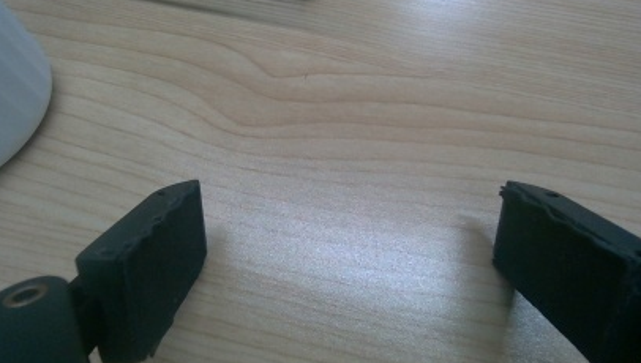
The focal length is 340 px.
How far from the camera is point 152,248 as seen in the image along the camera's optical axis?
6.4 centimetres

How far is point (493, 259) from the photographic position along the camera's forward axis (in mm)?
99

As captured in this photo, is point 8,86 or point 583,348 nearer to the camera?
point 583,348

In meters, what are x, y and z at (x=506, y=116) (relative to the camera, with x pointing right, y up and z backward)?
(0.067, 0.024, -0.124)

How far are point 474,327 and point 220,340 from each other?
2.68 inches

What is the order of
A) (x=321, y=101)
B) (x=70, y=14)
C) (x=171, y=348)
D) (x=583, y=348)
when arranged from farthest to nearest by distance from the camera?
(x=70, y=14) > (x=321, y=101) > (x=171, y=348) > (x=583, y=348)

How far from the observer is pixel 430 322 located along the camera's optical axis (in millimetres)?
93

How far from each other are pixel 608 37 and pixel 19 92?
0.224m

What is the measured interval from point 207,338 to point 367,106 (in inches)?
3.57

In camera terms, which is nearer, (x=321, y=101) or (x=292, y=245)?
(x=292, y=245)

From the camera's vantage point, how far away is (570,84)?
0.429ft

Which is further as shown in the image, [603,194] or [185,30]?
[185,30]

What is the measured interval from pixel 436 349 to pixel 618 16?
16.3 centimetres

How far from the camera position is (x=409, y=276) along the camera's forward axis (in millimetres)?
99

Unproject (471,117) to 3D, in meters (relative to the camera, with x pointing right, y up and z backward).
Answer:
(0.055, 0.023, -0.124)

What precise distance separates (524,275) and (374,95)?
0.256ft

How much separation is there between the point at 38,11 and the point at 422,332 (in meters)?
0.200

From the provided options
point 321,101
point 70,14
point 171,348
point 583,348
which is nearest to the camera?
point 583,348

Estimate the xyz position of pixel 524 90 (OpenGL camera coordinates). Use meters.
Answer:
(0.078, 0.035, -0.130)

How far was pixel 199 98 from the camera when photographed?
5.03 inches

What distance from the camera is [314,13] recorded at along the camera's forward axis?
149 millimetres

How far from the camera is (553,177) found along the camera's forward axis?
0.370 ft

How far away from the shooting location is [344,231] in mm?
105
